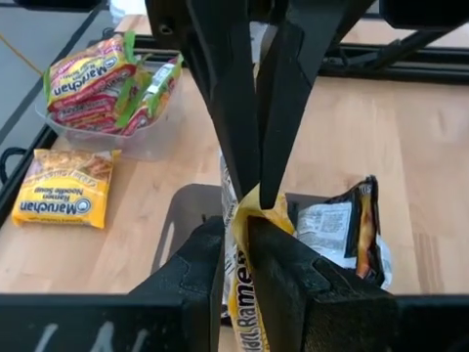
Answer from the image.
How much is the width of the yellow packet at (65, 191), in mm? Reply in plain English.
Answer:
Probably around 124 mm.
